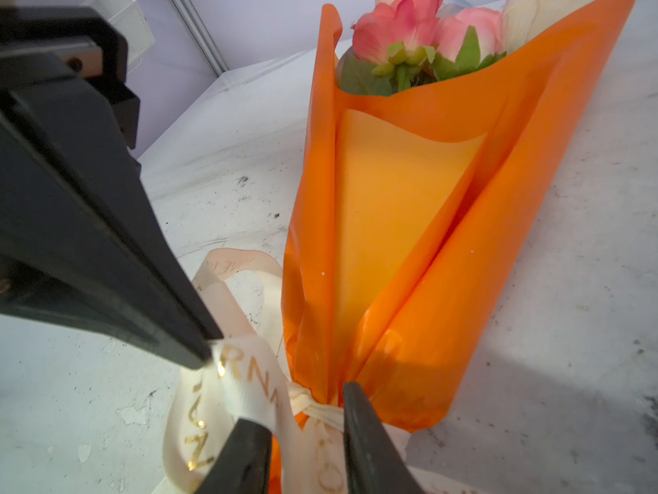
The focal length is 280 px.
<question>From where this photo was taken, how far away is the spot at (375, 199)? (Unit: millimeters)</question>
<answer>165 millimeters</answer>
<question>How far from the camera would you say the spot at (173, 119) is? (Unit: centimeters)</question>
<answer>65.3 centimeters</answer>
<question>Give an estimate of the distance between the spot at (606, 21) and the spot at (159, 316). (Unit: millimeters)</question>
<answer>265 millimeters</answer>
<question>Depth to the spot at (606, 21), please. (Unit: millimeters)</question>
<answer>170 millimeters</answer>
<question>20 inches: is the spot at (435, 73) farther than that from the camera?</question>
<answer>nope</answer>
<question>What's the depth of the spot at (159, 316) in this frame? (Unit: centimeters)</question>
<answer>7.3 centimeters</answer>
